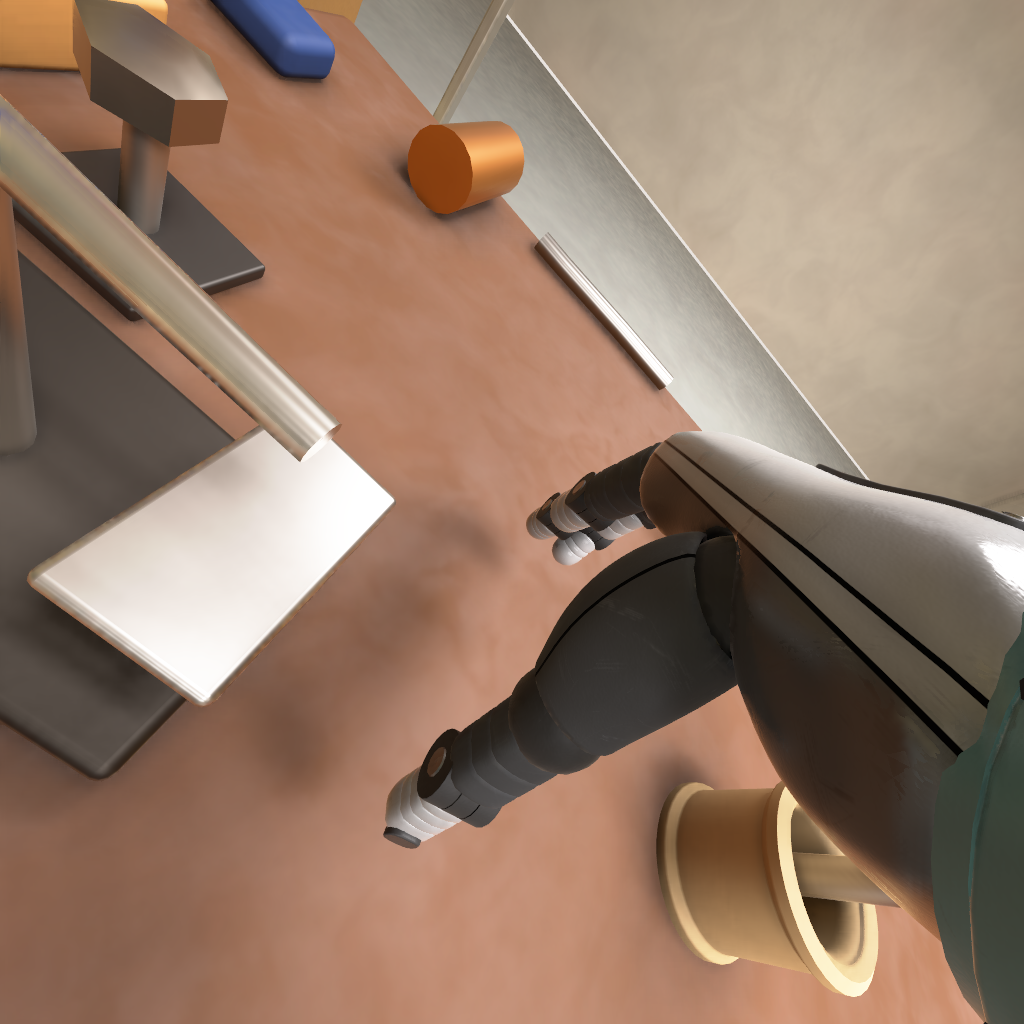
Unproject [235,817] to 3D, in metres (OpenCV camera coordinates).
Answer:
(-0.083, 0.092, 0.145)

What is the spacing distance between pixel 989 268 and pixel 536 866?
5.194m

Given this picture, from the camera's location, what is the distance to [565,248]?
2.436 m

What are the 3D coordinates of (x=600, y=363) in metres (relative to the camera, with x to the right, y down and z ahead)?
(0.079, -0.132, 0.430)

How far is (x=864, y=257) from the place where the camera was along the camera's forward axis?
375.4cm

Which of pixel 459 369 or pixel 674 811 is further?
pixel 459 369

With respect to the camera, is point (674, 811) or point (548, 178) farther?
point (548, 178)

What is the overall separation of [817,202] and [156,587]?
4909mm

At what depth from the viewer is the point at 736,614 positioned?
0.237 ft

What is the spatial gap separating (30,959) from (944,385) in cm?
557.2

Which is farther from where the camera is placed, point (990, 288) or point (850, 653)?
point (990, 288)

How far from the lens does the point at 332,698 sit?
0.176 m

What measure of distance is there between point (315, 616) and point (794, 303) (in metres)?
4.988

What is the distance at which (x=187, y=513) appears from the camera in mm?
104

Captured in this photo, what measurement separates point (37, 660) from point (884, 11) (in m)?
4.934

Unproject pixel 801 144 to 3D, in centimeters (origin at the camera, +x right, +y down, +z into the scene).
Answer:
(210.9, -267.7, 350.7)

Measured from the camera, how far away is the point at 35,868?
11.8 cm

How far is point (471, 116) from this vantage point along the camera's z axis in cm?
240.4

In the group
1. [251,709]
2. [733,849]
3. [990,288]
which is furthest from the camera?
[990,288]

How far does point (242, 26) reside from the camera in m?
0.300

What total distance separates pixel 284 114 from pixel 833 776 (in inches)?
16.26

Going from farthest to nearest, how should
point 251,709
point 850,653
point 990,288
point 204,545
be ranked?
point 990,288, point 251,709, point 204,545, point 850,653

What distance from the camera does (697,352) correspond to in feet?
10.033
